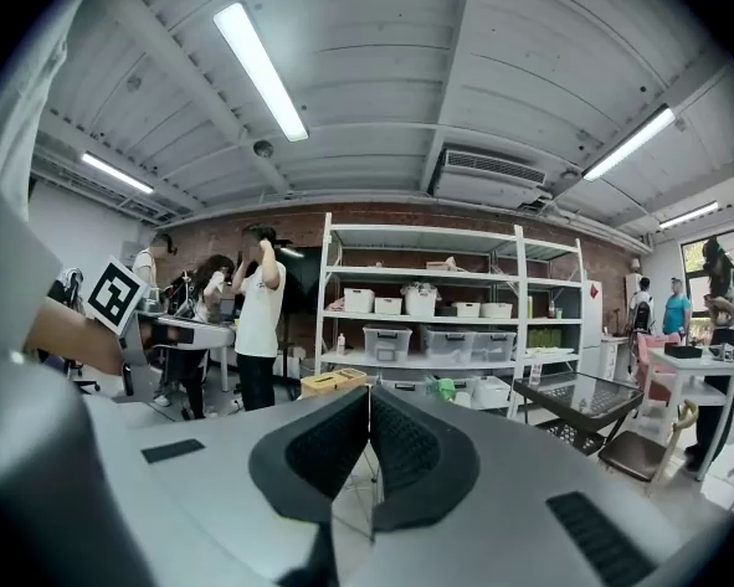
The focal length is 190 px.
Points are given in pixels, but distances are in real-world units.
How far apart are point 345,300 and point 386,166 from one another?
70.41 inches

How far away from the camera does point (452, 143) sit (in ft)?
5.20

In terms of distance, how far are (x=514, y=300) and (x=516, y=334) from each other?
79.8cm

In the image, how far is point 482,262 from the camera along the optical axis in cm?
210.1

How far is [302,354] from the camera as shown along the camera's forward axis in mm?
2281

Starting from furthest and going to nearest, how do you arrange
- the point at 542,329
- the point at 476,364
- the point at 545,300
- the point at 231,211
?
the point at 231,211, the point at 545,300, the point at 542,329, the point at 476,364

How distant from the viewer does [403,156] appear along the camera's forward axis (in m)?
1.92

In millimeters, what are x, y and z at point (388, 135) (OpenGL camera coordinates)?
(211, 1660, -1646)

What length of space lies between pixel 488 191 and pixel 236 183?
11.776 ft

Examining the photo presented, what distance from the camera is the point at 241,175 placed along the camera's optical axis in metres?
2.27

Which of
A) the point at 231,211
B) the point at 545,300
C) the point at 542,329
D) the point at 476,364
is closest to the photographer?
the point at 476,364

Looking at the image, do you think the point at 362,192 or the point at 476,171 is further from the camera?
the point at 362,192

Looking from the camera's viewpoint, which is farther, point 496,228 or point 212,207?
point 212,207

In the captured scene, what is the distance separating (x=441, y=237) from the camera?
5.786 feet

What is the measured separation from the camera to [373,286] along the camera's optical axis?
2.24 m

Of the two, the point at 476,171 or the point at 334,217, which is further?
the point at 334,217

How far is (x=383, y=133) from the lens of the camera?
1616 mm

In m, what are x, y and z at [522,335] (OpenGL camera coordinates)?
(1.446, -0.383, -1.420)

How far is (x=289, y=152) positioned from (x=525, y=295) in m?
3.01

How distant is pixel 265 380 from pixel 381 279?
1.52 m

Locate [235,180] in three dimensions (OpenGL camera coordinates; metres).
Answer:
(-2.054, 1.779, -2.363)

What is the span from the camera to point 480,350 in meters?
1.48

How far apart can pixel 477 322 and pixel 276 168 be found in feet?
9.86
